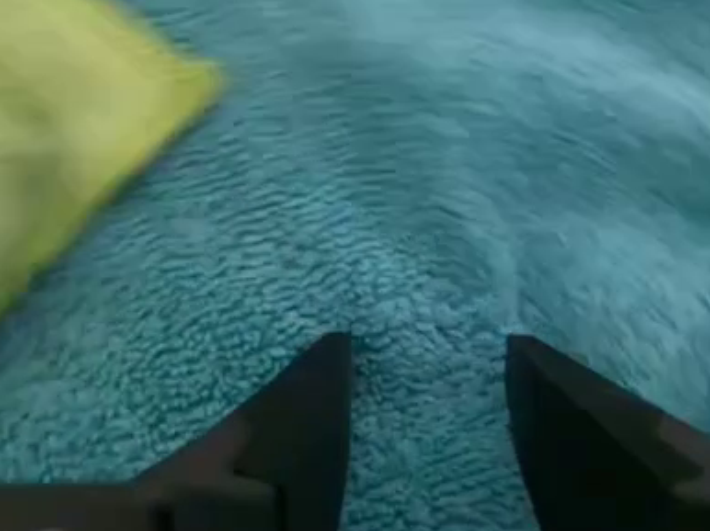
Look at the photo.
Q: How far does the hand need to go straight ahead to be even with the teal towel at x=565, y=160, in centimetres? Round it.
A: 3 cm in the pointing direction.
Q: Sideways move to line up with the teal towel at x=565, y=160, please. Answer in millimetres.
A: Probably 27 mm right.
